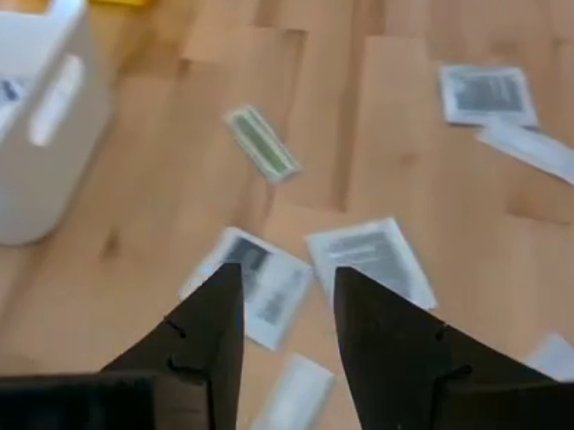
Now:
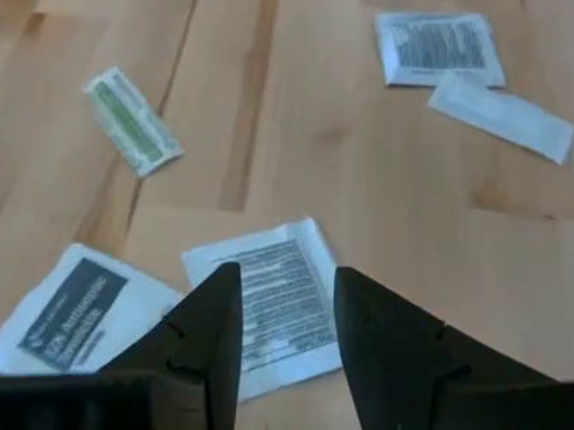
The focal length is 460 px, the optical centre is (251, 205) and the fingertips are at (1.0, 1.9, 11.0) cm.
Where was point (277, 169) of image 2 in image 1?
[369, 182]
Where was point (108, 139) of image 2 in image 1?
[247, 156]
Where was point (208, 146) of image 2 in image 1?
[319, 164]
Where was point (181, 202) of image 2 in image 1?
[302, 203]
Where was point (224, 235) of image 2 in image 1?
[333, 226]
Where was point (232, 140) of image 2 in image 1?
[336, 161]
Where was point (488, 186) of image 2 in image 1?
[521, 200]
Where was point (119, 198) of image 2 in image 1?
[258, 198]
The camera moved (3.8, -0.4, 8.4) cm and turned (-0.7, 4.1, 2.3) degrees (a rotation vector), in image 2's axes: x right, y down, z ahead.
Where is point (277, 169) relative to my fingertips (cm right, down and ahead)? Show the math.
In image 1: (369, 182)
Lens distortion: small
With the camera's turn undone = (369, 182) rotated by (0.7, -4.1, -2.3) degrees = (333, 173)
Shift in x = 333 - 277 = 56 px
Pixels from centre = 333 - 251 = 82 px
Depth = (focal length · move right - pixels from centre · move ahead) / shift = (460 · 3.8 - 82 · 8.4) / 56 = (1748 - 688.8) / 56 = 1059.2 / 56 = 18.9 cm
Right of the camera = (x - centre x) · depth / focal length = (277 - 251) · 18.9 / 460 = 1.1 cm
Down from the camera = (y - centre y) · depth / focal length = (169 - 205) · 18.9 / 460 = -1.5 cm
From the fingertips = (right, down, depth) - fingertips = (1.1, -1.5, 18.9) - (1.0, 1.9, 11.0) = (0.1, -3.4, 7.9) cm
Between the fingers? no
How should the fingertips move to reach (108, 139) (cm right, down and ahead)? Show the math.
In image 1: (247, 156)
Lens distortion: small
With the camera's turn undone = (247, 156) rotated by (0.7, -4.1, -2.3) degrees = (212, 151)
Shift in x = 212 - 108 = 104 px
Pixels from centre = 212 - 251 = -39 px
Depth = (focal length · move right - pixels from centre · move ahead) / shift = (460 · 3.8 - (-39) · 8.4) / 104 = (1748 - (-327.6)) / 104 = 2075.6 / 104 = 20.0 cm
Right of the camera = (x - centre x) · depth / focal length = (108 - 251) · 20.0 / 460 = -6.2 cm
Down from the camera = (y - centre y) · depth / focal length = (139 - 205) · 20.0 / 460 = -2.9 cm
From the fingertips = (right, down, depth) - fingertips = (-6.2, -2.9, 20.0) - (1.0, 1.9, 11.0) = (-7.2, -4.8, 9.0) cm
Between the fingers? no
